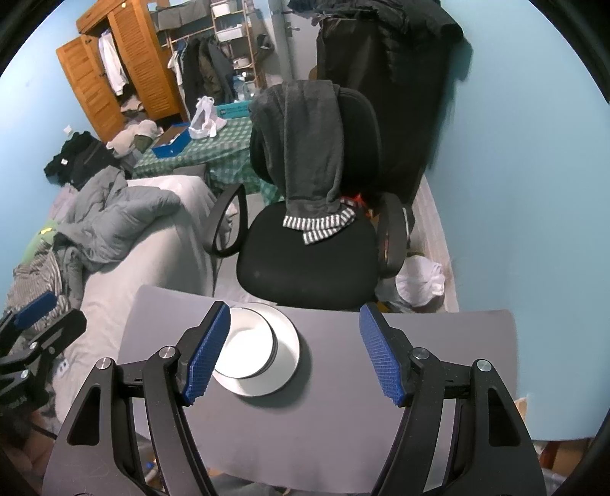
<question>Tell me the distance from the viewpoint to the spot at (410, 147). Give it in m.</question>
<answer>It's about 0.84m away.</answer>
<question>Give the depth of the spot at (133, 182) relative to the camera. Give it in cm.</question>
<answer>Roughly 114cm from the viewpoint.</answer>
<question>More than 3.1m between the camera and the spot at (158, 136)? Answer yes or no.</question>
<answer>No.</answer>
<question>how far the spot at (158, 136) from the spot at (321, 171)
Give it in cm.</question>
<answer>That's roughly 168cm.</answer>
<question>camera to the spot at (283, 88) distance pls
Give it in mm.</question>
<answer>The depth is 577mm.</answer>
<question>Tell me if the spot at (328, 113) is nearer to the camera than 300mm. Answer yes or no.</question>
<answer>No.</answer>
